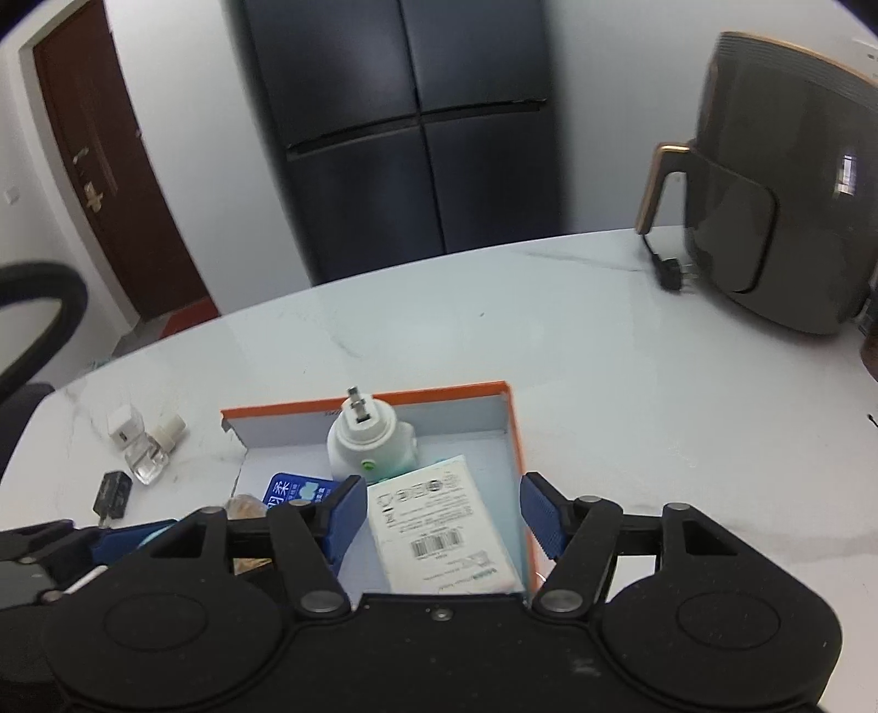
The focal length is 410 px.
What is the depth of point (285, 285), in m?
1.24
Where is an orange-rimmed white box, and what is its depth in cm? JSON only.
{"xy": [471, 422], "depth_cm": 29.7}
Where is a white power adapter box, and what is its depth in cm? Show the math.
Position in the image: (437, 541)
Edges: (380, 559), (492, 522)
Size in the image = √((492 - 380)² + (559 - 522)²) = 118 px
Real size ≈ 5.8 cm
Distance = focal length × real size / size in the image = 410 × 5.8 / 118 = 20.2 cm
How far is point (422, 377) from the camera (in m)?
0.36
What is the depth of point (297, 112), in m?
0.90
